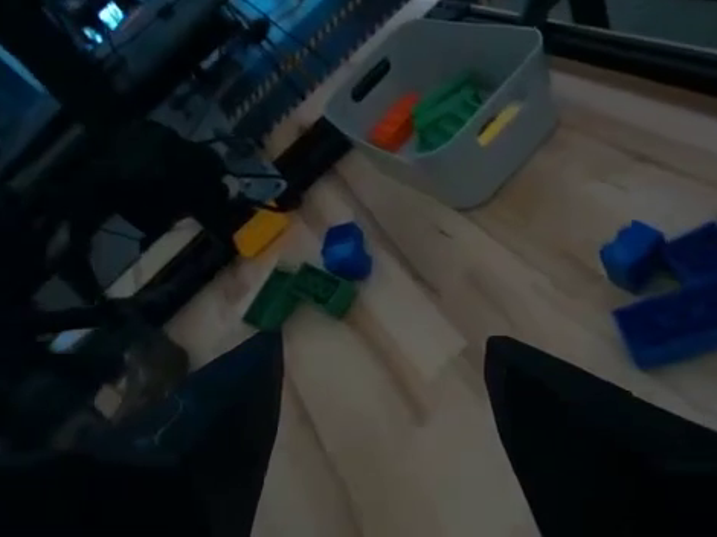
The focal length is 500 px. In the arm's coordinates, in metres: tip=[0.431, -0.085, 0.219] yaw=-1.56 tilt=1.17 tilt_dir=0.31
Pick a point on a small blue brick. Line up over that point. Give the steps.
Small blue brick: pixel (702, 318)
Spot straight below the gripper: below the picture
Gap right in the picture ≈ 0.080 m
Gap up in the picture ≈ 0.095 m
Picture right, in the arm's axes = (cos(yaw), sin(yaw)) = (cos(-1.56), sin(-1.56)) = (0.011, -1.000)
Picture up, in the arm's axes = (-sin(yaw), cos(yaw)) = (1.000, 0.011)
Move = gap right · picture right + gap up · picture up = 0.080 · (0.011, -1.000) + 0.095 · (1.000, 0.011) = (0.096, -0.079) m
New position = tip + move = (0.431, -0.085) + (0.096, -0.079) = (0.527, -0.164) m
Length of the move = √(0.096² + (-0.079)²) = 0.124 m
Lined up to begin with (within 0.02 m)? 0.124 ≥ 0.02, so no
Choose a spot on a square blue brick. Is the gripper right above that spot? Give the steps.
Square blue brick: pixel (707, 255)
Spot straight below the gripper: below the picture
Gap right in the picture ≈ 0.097 m
Gap up in the picture ≈ 0.130 m
Picture right, in the arm's axes = (cos(yaw), sin(yaw)) = (cos(-1.56), sin(-1.56)) = (0.011, -1.000)
Picture up, in the arm's axes = (-sin(yaw), cos(yaw)) = (1.000, 0.011)
Move = gap right · picture right + gap up · picture up = 0.097 · (0.011, -1.000) + 0.130 · (1.000, 0.011) = (0.131, -0.096) m
New position = tip + move = (0.431, -0.085) + (0.131, -0.096) = (0.562, -0.181) m
Length of the move = √(0.131² + (-0.096)²) = 0.162 m
Lined up (within 0.02 m)? 0.162 ≥ 0.02, so no
